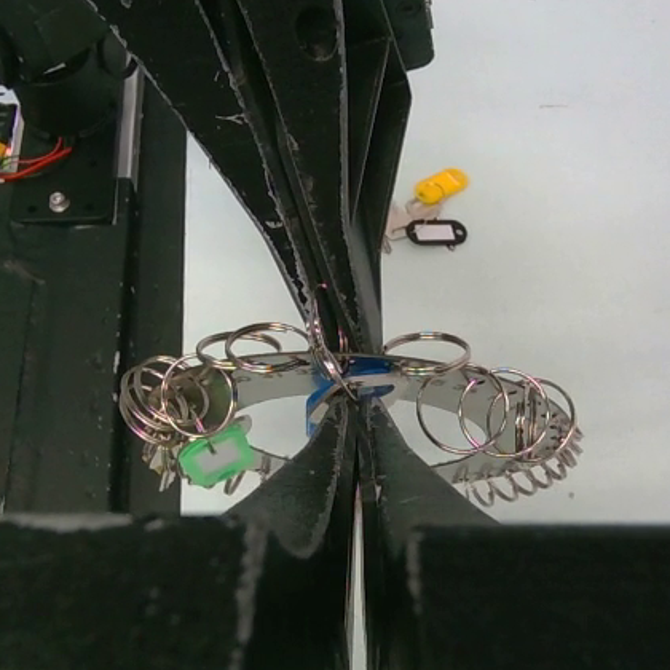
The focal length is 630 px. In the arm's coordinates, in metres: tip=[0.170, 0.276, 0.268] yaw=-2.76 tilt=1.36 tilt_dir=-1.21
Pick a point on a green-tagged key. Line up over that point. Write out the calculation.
Green-tagged key: pixel (216, 458)
Spot straight below the gripper: (316, 558)
Gap right in the picture ≈ -0.038 m
Gap up in the picture ≈ 0.001 m
Picture right, in the arm's axes = (cos(yaw), sin(yaw)) = (cos(-2.76), sin(-2.76)) = (-0.928, -0.372)
Picture up, in the arm's axes = (-sin(yaw), cos(yaw)) = (0.372, -0.928)
Move = gap right × picture right + gap up × picture up = -0.038 × (-0.928, -0.372) + 0.001 × (0.372, -0.928) = (0.036, 0.013) m
Goal = tip + move = (0.170, 0.276) + (0.036, 0.013) = (0.206, 0.289) m
Length of the move = √(0.036² + 0.013²) = 0.038 m
Already lined up (within 0.02 m)? 0.038 ≥ 0.02, so no
